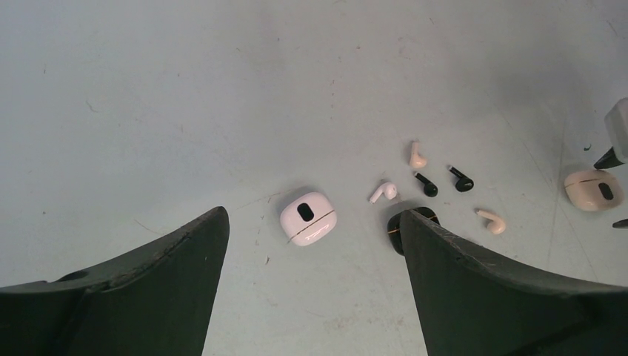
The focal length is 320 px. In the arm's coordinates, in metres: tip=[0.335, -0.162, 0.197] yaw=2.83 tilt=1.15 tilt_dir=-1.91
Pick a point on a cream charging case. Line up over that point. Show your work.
Cream charging case: pixel (308, 218)
Where the gripper would land: (306, 242)
Error right in the picture ≈ 0.002 m
Error up in the picture ≈ 0.023 m
Picture right, in the arm's axes = (cos(yaw), sin(yaw)) = (cos(2.83), sin(2.83)) = (-0.952, 0.307)
Picture up, in the arm's axes = (-sin(yaw), cos(yaw)) = (-0.307, -0.952)
Move = error right × picture right + error up × picture up = 0.002 × (-0.952, 0.307) + 0.023 × (-0.307, -0.952) = (-0.009, -0.021) m
Target = tip + move = (0.335, -0.162) + (-0.009, -0.021) = (0.326, -0.183) m
Length of the move = √((-0.009)² + (-0.021)²) = 0.023 m
Lined up already (within 0.02 m)? 0.023 ≥ 0.02, so no
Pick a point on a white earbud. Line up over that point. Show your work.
White earbud: pixel (386, 189)
Where the gripper would land: (306, 242)
Error right in the picture ≈ 0.084 m
Error up in the picture ≈ 0.054 m
Picture right, in the arm's axes = (cos(yaw), sin(yaw)) = (cos(2.83), sin(2.83)) = (-0.952, 0.307)
Picture up, in the arm's axes = (-sin(yaw), cos(yaw)) = (-0.307, -0.952)
Move = error right × picture right + error up × picture up = 0.084 × (-0.952, 0.307) + 0.054 × (-0.307, -0.952) = (-0.097, -0.026) m
Target = tip + move = (0.335, -0.162) + (-0.097, -0.026) = (0.238, -0.188) m
Length of the move = √((-0.097)² + (-0.026)²) = 0.100 m
Lined up already (within 0.02 m)? 0.100 ≥ 0.02, so no
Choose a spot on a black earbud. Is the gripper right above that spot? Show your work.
Black earbud: pixel (430, 189)
Where the gripper would land: (306, 242)
Error right in the picture ≈ 0.132 m
Error up in the picture ≈ 0.055 m
Picture right, in the arm's axes = (cos(yaw), sin(yaw)) = (cos(2.83), sin(2.83)) = (-0.952, 0.307)
Picture up, in the arm's axes = (-sin(yaw), cos(yaw)) = (-0.307, -0.952)
Move = error right × picture right + error up × picture up = 0.132 × (-0.952, 0.307) + 0.055 × (-0.307, -0.952) = (-0.143, -0.012) m
Target = tip + move = (0.335, -0.162) + (-0.143, -0.012) = (0.192, -0.174) m
Length of the move = √((-0.143)² + (-0.012)²) = 0.144 m
Lined up (within 0.02 m)? 0.144 ≥ 0.02, so no
